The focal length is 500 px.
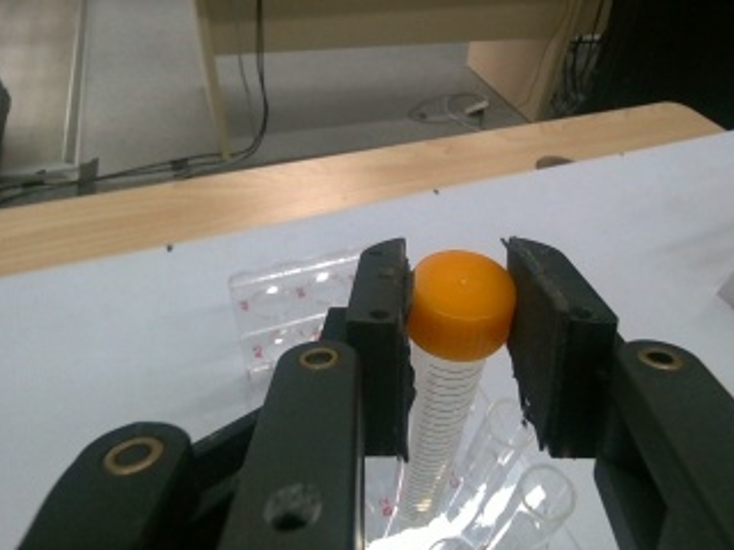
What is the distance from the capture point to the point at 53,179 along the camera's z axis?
4.931ft

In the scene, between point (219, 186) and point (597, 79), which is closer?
point (219, 186)

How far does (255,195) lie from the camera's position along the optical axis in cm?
41.4

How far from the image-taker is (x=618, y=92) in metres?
1.355

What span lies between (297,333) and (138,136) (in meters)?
1.728

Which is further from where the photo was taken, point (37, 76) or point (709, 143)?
point (37, 76)

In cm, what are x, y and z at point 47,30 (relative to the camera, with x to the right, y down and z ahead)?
(-138.3, -106.2, 226.3)

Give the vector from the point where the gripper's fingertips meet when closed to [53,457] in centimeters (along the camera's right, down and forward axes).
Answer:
(-16.1, 8.1, 12.7)

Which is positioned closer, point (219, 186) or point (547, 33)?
point (219, 186)

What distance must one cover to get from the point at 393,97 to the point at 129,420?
1.936 m

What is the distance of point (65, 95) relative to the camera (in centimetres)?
186.5

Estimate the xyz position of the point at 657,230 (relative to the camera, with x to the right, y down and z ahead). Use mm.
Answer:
(228, -35, 373)

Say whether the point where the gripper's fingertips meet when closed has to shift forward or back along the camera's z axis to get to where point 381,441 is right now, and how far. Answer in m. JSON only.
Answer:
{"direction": "back", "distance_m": 0.029}

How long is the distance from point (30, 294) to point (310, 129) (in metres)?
1.569

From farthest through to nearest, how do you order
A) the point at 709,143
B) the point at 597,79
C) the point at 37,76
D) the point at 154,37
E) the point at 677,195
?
1. the point at 154,37
2. the point at 37,76
3. the point at 597,79
4. the point at 709,143
5. the point at 677,195

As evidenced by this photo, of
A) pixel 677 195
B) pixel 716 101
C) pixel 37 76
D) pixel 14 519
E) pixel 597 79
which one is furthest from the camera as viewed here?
pixel 37 76

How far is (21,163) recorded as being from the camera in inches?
60.75

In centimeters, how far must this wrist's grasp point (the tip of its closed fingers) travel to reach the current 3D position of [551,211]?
30.6

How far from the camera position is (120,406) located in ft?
0.841

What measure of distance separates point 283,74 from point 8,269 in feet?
6.355

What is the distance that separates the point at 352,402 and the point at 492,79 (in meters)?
2.290

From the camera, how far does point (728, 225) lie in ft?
1.251

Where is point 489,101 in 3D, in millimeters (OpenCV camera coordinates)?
(511, -717, 2025)

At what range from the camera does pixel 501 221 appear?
371mm

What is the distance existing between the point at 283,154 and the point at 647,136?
4.268ft

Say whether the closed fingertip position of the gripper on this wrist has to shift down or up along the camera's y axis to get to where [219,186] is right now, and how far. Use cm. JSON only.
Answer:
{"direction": "up", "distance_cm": 7.4}

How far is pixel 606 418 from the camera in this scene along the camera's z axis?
75 millimetres
